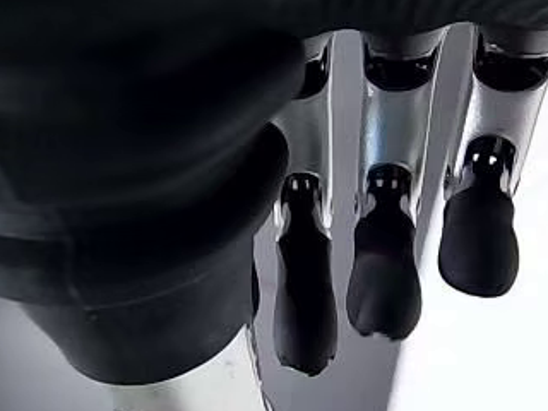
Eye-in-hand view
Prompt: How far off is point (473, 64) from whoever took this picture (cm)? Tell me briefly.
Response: In this image, the depth of point (473, 64) is roughly 13 cm.

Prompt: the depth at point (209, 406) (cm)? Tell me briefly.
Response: Point (209, 406) is at a depth of 11 cm.

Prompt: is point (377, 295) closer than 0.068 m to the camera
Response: no

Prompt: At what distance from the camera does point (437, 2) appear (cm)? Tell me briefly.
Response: Along the camera's viewing axis, point (437, 2) is 7 cm out.

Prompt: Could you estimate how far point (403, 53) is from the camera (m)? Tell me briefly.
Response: Point (403, 53) sits 0.12 m from the camera.

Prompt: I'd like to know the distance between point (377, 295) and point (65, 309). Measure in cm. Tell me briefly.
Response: The estimated distance from point (65, 309) to point (377, 295) is 8 cm.

